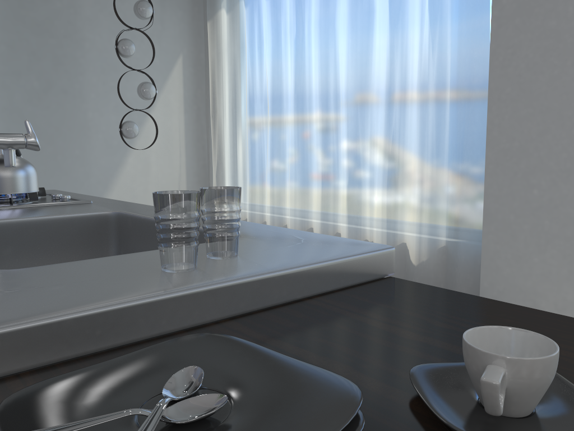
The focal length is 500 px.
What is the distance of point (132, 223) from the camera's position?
5.00 ft

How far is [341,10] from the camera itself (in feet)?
12.4

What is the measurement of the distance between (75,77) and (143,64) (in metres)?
0.70

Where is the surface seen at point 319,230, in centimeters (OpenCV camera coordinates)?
(27, 12, 412)

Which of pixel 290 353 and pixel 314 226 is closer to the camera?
pixel 290 353

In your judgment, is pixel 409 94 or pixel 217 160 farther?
pixel 217 160

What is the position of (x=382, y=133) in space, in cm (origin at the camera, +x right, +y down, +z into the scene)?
(68, -59, 355)

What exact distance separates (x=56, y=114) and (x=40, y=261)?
3.48 meters

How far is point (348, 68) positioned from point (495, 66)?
117 cm

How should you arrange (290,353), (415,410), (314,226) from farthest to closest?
(314,226)
(290,353)
(415,410)

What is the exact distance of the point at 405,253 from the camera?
11.7 ft

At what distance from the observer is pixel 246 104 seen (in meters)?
4.74

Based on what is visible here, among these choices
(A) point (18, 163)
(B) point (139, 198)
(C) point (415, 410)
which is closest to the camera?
(C) point (415, 410)

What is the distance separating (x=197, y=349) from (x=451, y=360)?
0.93 feet

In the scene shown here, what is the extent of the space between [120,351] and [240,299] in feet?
0.61

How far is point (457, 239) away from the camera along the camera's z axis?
3.16 meters

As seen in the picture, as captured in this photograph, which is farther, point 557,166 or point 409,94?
point 409,94

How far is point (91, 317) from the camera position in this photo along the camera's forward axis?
578 mm

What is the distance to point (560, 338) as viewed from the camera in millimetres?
623

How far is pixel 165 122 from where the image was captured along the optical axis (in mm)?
5200

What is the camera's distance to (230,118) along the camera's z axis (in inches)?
196

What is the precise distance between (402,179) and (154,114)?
281cm

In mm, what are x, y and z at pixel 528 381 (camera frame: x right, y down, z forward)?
(196, 135, 404)
